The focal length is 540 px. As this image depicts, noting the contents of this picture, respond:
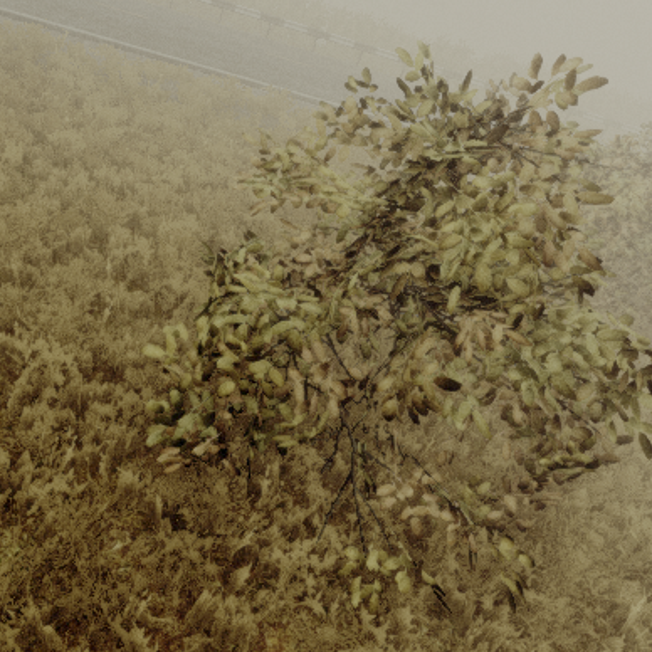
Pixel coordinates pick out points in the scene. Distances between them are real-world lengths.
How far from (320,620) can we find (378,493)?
1.04m

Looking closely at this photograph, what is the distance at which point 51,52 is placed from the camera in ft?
37.8

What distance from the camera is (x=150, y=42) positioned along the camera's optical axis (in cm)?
1420

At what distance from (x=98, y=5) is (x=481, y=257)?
17868 mm

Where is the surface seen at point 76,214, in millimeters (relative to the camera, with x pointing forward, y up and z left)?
(6505, 1455, 3242)

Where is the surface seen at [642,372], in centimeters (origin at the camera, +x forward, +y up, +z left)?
(397, -27, -209)

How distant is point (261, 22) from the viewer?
900 inches

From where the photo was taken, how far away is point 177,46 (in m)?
14.7

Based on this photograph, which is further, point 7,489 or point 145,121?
point 145,121

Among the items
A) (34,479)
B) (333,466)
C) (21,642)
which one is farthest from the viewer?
(333,466)

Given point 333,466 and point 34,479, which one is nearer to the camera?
point 34,479

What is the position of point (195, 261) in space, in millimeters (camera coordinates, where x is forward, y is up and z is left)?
(6709, 853, 1691)

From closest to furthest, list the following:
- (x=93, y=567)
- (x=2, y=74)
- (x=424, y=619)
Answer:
1. (x=93, y=567)
2. (x=424, y=619)
3. (x=2, y=74)

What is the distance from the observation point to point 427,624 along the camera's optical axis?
4.78 m

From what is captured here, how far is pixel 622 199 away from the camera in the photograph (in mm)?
8604

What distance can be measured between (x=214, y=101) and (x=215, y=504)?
10110 millimetres

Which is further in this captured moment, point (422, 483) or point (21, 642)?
point (422, 483)

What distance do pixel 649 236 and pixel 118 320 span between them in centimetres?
818

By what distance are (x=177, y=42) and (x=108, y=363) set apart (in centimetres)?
1340

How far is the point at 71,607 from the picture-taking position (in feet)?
11.9

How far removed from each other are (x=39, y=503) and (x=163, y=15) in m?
18.6

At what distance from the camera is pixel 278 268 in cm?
375
